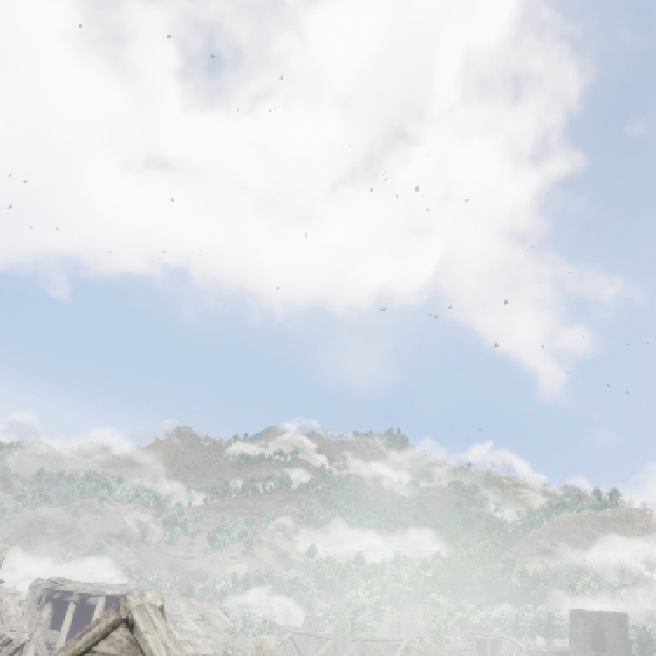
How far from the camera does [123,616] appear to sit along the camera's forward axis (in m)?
7.34

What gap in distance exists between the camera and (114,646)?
7.23m

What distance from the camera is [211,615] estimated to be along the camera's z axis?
36634 millimetres

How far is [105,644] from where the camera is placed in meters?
7.34

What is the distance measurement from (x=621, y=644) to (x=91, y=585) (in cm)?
5231

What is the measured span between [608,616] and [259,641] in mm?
53661

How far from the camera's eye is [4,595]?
72.5ft

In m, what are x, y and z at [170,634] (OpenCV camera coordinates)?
(-2.07, 4.10, 7.04)

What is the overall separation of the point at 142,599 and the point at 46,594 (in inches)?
1293

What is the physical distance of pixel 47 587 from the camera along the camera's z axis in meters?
32.9

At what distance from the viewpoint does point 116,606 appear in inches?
296

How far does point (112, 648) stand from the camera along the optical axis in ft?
23.7

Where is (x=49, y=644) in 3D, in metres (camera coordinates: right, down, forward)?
(-16.88, 19.62, 33.03)

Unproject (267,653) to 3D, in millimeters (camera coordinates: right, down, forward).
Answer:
(-1959, 10842, 17155)

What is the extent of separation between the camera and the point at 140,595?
781 centimetres
